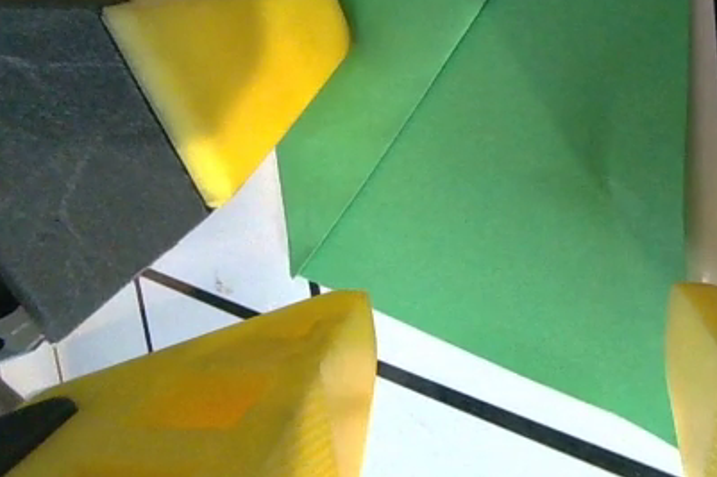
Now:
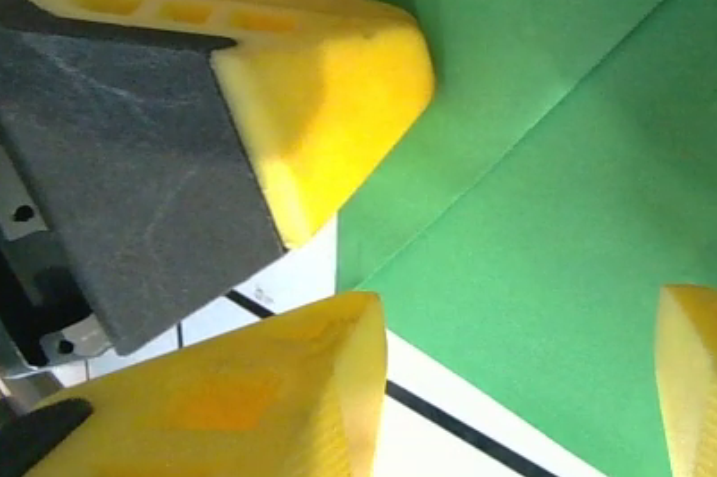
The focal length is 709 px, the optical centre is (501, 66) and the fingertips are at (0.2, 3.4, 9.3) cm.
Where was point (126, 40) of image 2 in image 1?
[10, 6]
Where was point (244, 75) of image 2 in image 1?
[141, 31]
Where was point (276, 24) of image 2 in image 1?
out of view
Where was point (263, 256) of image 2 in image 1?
[188, 218]
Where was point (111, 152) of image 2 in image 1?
[11, 125]
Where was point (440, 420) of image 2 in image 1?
[406, 381]
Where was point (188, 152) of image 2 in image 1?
[93, 117]
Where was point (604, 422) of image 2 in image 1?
[552, 344]
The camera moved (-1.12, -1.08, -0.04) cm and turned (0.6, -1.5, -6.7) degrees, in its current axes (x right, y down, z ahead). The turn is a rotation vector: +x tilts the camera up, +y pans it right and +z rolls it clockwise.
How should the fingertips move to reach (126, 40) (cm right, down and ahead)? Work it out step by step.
Same point in image 1: (10, 6)
Lens distortion: small
Without the rotation = (10, 6) rotated by (-0.6, 1.5, 6.7) degrees = (47, -40)
Parallax in y = -40 - 40 = -80 px
Pixels from centre = -40 - 66 = -106 px
Depth = (focal length * move down - pixels from centre * move ahead) / parallax = (709 * (-1.08) - (-106) * (-0.04)) / (-80) = (-765.72 - 4.24) / (-80) = -769.96 / (-80) = 9.6 cm
Right of the camera = (x - centre x) * depth / focal length = (126 - 501) * 9.6 / 709 = -5.1 cm
Down from the camera = (y - centre y) * depth / focal length = (40 - 66) * 9.6 / 709 = -0.4 cm
From the fingertips = (right, down, depth) - fingertips = (-5.1, -0.4, 9.6) - (0.2, 3.4, 9.3) = (-5.3, -3.8, 0.3) cm
Between the fingers? no
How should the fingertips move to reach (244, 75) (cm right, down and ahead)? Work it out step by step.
Same point in image 1: (141, 31)
Lens distortion: small
Without the rotation = (141, 31) rotated by (-0.6, 1.5, 6.7) degrees = (170, -1)
Parallax in y = -1 - 75 = -76 px
Pixels from centre = -1 - 66 = -67 px
Depth = (focal length * move down - pixels from centre * move ahead) / parallax = (709 * (-1.08) - (-67) * (-0.04)) / (-76) = (-765.72 - 2.68) / (-76) = -768.4 / (-76) = 10.1 cm
Right of the camera = (x - centre x) * depth / focal length = (244 - 501) * 10.1 / 709 = -3.7 cm
Down from the camera = (y - centre y) * depth / focal length = (75 - 66) * 10.1 / 709 = 0.1 cm
From the fingertips = (right, down, depth) - fingertips = (-3.7, 0.1, 10.1) - (0.2, 3.4, 9.3) = (-3.9, -3.3, 0.8) cm
Between the fingers? no
